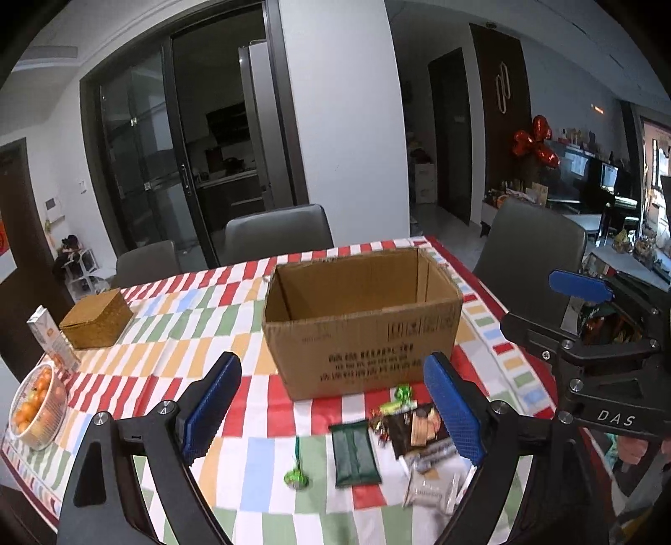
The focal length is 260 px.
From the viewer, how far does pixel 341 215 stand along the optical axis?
1.499 m

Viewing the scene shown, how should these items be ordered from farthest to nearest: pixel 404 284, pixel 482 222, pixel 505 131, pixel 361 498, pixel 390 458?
pixel 482 222 → pixel 505 131 → pixel 404 284 → pixel 390 458 → pixel 361 498

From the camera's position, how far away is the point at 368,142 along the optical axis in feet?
4.186

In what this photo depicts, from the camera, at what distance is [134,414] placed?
0.323 meters

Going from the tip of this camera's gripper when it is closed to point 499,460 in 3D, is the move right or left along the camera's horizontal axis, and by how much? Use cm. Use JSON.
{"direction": "right", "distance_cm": 4.7}

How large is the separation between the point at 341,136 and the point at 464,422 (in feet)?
4.796

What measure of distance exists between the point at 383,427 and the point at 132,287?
0.973 meters

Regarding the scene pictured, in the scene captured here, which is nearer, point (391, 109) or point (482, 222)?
point (391, 109)

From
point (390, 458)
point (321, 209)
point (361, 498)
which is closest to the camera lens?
point (361, 498)

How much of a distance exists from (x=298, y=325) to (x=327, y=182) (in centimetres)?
128.5

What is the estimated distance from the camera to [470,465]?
22.5cm

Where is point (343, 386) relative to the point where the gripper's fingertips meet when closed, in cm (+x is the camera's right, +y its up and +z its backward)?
(1.5, -10.3, -20.2)

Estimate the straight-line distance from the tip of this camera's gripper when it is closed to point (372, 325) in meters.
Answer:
0.150

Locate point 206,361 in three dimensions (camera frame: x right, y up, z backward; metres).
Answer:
(-0.241, -0.145, -0.437)

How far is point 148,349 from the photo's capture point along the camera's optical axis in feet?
1.556

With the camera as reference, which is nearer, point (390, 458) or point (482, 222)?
point (390, 458)

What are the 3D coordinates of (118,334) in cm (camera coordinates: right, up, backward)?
(-59.6, -13.8, -52.5)

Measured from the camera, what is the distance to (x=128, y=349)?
0.478m

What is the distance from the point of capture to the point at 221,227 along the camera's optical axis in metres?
3.429

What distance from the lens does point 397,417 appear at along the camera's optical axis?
280mm

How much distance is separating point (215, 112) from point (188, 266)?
248.5 cm

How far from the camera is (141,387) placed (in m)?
0.381

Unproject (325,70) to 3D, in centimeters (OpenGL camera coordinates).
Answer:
(-3.9, 115.0, -103.0)

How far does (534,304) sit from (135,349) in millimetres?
1142

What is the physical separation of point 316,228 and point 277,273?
49.9cm

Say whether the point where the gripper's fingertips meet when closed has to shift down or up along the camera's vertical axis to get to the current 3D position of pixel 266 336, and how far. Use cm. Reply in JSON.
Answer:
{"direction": "down", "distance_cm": 2.2}

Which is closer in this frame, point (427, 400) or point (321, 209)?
point (427, 400)
